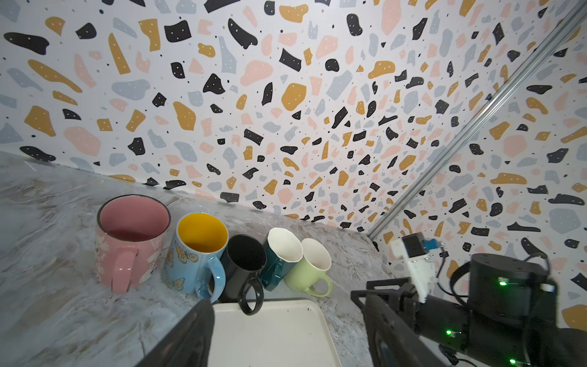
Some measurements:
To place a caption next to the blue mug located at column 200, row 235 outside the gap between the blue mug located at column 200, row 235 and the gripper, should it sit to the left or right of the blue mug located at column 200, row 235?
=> left
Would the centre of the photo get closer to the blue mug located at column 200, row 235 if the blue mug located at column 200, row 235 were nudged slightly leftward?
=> no
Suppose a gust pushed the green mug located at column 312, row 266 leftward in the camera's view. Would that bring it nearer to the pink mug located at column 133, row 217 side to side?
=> yes
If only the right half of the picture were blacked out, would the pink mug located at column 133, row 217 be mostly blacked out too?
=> no
